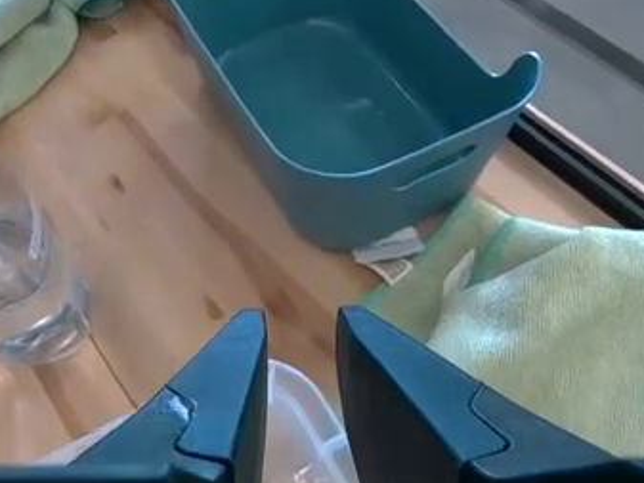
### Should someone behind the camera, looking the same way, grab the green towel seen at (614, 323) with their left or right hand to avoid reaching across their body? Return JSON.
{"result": "right"}

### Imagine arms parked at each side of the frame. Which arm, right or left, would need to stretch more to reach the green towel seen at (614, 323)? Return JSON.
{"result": "left"}

